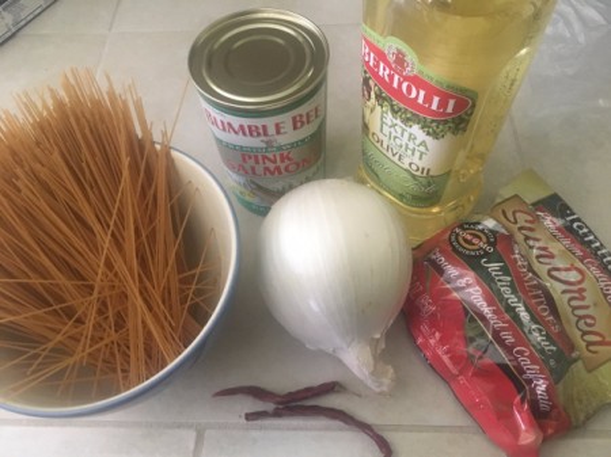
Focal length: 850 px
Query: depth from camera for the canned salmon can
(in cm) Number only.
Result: 45.0
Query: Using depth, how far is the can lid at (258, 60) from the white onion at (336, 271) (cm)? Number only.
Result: 13.1
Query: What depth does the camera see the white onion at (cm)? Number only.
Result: 42.7
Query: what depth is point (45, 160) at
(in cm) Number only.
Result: 43.7
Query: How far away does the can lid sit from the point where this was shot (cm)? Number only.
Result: 47.4
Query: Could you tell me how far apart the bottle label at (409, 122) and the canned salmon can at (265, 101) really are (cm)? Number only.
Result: 7.8
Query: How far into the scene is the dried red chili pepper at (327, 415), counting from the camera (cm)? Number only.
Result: 46.4
